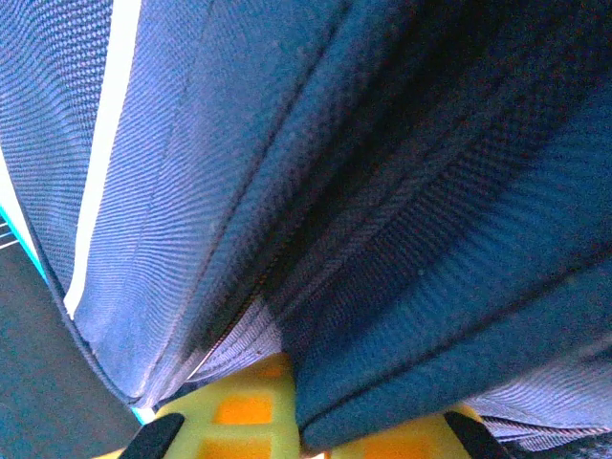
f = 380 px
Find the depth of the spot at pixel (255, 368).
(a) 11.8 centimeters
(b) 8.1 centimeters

b

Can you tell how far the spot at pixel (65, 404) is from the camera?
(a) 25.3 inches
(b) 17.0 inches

a

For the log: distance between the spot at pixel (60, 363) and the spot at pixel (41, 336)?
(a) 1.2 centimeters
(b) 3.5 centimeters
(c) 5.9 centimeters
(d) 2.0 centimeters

c

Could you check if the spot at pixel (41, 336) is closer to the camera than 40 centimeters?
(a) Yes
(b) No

b

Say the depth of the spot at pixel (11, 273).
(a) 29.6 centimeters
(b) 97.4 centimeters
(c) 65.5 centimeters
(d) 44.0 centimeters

c

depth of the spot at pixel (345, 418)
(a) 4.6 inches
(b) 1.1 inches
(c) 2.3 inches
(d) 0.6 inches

c

